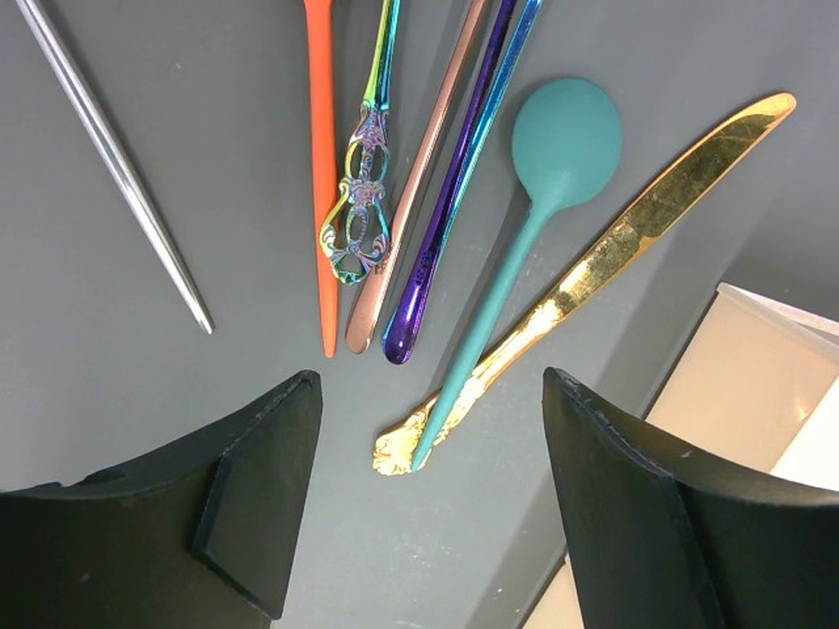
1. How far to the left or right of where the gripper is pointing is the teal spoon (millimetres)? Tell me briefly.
That's 48 mm to the right.
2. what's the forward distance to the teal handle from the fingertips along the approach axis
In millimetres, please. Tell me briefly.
Roughly 46 mm.
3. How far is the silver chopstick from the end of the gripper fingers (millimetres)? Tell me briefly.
The silver chopstick is 151 mm away.
